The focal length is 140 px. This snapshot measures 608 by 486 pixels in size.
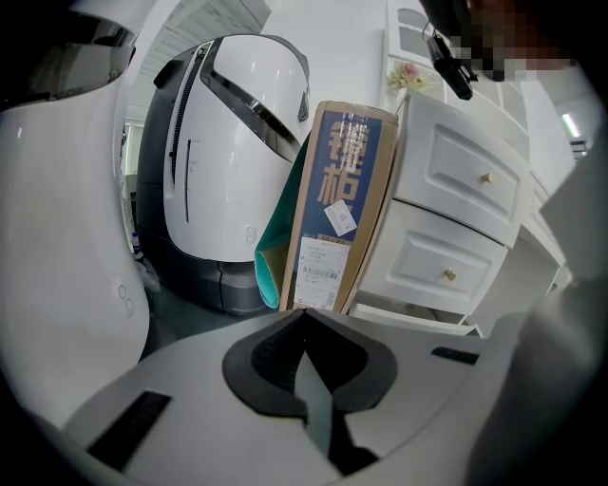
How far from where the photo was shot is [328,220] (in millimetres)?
270

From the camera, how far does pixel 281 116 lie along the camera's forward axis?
33.3cm

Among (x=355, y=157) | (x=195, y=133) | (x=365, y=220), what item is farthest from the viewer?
(x=195, y=133)

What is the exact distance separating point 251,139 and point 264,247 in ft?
0.93

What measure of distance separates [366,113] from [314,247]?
0.27m

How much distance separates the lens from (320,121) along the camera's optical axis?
21.3cm

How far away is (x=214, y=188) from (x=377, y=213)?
0.39 meters

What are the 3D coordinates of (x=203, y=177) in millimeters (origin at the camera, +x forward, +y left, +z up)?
(316, 261, 167)

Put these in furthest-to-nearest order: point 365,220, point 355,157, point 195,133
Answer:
point 195,133, point 365,220, point 355,157

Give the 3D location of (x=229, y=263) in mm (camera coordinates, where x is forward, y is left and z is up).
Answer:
(428, 236, -72)

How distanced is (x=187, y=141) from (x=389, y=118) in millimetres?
484

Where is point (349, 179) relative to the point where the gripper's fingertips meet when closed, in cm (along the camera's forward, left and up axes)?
(12.6, -7.4, 16.2)

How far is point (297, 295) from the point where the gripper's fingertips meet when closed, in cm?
25.4

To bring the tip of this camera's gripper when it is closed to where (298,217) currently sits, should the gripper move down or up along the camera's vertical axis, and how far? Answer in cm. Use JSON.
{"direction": "up", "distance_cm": 10.0}

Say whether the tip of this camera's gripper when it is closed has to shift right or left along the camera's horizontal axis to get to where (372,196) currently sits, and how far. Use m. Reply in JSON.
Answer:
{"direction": "right", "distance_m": 0.117}

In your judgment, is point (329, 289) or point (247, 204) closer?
point (329, 289)

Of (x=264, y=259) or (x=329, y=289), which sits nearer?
(x=329, y=289)

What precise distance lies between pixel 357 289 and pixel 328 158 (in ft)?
0.95

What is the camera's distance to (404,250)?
263 millimetres

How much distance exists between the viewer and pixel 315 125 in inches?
8.58

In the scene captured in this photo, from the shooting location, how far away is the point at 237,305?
435mm

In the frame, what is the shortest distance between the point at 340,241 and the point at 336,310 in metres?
0.19

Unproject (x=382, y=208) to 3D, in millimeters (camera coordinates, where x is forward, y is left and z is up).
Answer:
(243, -147, 61)

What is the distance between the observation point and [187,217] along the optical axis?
1.154ft

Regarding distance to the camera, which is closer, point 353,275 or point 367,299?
point 353,275

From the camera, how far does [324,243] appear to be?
28.7cm

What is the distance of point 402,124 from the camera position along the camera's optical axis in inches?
7.60
